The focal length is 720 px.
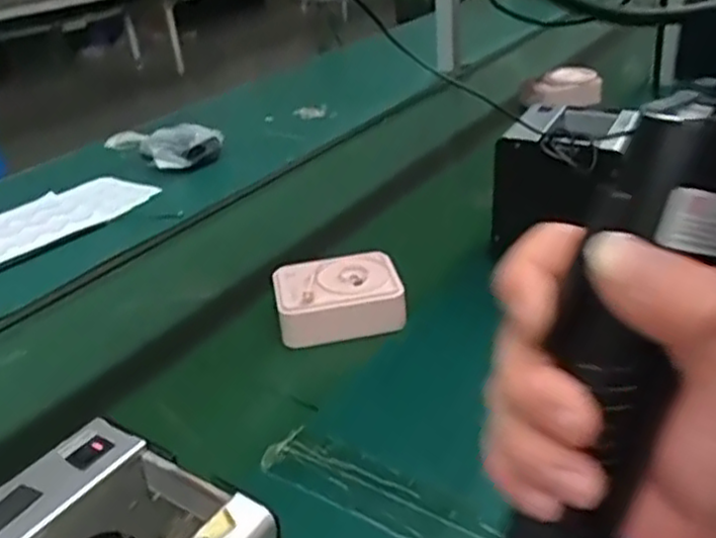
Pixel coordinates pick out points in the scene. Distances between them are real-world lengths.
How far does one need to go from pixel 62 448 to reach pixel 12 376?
40.8cm

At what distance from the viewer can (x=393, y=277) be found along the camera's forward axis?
0.736 meters

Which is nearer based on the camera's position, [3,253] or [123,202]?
[3,253]

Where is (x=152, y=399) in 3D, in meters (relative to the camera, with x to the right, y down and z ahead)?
(-0.183, 0.116, 0.637)

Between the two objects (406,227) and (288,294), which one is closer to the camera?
(288,294)

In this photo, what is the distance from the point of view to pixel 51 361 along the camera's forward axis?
2.422 ft

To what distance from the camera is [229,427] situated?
2.078ft

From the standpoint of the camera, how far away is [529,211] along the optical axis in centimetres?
75.9

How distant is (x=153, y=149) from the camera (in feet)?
3.788

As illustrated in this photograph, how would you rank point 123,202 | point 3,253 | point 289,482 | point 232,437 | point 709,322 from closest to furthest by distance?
point 709,322, point 289,482, point 232,437, point 3,253, point 123,202

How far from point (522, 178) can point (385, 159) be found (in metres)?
0.659

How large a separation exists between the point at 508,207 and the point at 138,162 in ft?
2.142

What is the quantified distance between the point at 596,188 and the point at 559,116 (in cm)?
12.9

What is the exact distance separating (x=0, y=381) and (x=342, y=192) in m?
0.745

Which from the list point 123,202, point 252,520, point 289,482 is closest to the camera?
point 252,520

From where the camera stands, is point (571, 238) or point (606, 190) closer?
point (571, 238)

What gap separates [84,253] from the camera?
35.89 inches

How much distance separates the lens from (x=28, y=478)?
345 millimetres

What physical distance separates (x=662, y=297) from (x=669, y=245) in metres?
0.019

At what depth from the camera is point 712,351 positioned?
18.2cm

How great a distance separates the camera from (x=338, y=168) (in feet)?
4.328

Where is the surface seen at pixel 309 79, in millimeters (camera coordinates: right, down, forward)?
(-129, -510, 1928)

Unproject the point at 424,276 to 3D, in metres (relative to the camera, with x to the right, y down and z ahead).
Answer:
(0.090, 0.010, 0.975)
